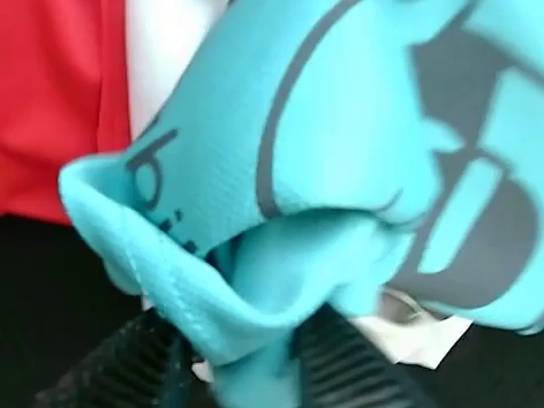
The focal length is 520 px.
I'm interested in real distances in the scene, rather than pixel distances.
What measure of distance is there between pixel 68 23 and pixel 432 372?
20.9cm

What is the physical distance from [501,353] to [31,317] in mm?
216

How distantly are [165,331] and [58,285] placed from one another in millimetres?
150

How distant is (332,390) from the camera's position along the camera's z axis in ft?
0.292

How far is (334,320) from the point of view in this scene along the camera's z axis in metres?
0.107

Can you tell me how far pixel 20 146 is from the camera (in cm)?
19.1

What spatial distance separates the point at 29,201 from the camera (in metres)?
0.209

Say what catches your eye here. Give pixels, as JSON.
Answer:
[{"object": "turquoise shirt", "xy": [368, 150]}]

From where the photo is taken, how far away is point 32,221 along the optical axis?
0.750 feet

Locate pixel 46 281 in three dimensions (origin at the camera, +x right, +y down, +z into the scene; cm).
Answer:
(-10.2, 3.5, 23.5)

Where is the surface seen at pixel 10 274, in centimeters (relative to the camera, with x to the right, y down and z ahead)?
(-11.8, 3.2, 23.5)

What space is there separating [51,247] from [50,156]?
0.055m

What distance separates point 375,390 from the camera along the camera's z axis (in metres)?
0.089

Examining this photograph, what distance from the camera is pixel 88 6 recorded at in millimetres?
181

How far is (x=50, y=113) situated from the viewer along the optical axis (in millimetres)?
190
